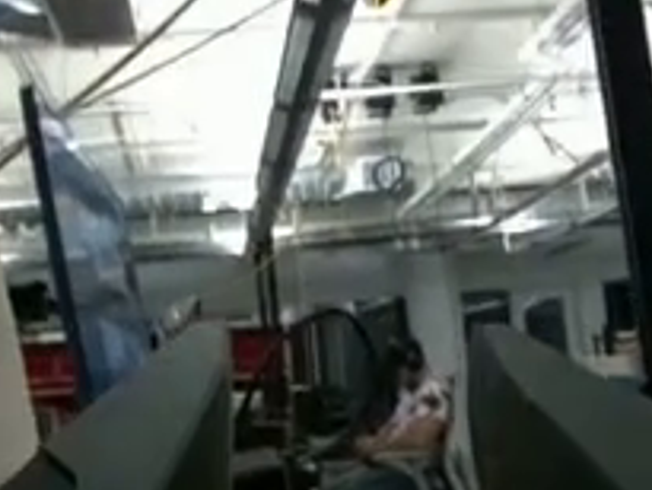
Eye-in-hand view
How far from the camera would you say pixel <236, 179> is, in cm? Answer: roughly 573.8 centimeters
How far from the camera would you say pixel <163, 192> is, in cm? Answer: roughly 572.1 centimeters
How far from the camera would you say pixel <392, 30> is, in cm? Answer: roughly 587.8 centimeters
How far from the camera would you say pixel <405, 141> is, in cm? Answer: roughly 583.5 centimeters
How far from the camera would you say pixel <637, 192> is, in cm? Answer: roughly 82.2 centimeters
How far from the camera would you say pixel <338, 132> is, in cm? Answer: roughly 588.0 centimeters
